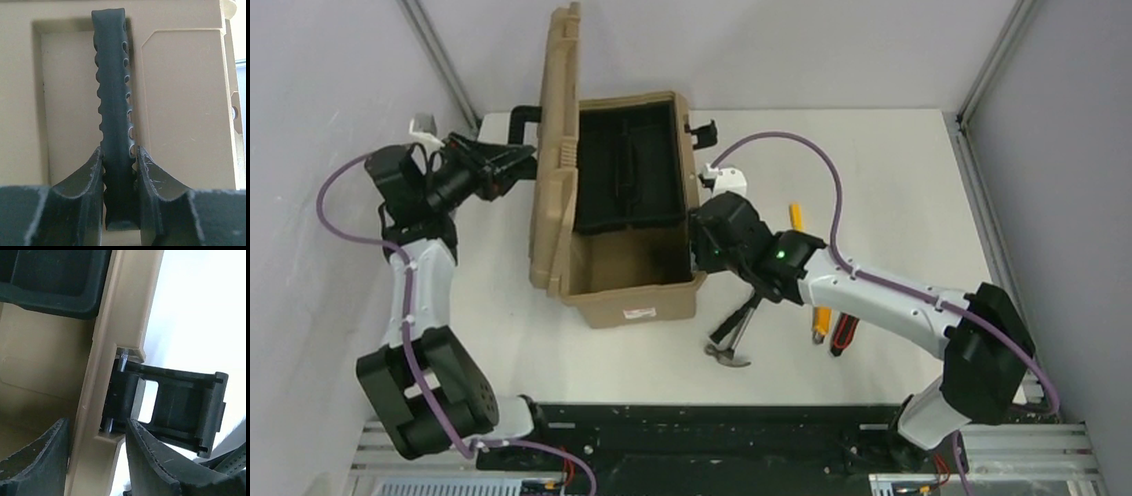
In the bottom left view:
Advance the TCP 18 mm along its approach direction: would it remain short of the black latch at (x=181, y=404)? Answer: No
Relative to the hand, does the black latch at (x=181, y=404) fall on the left or right? Answer: That's right.
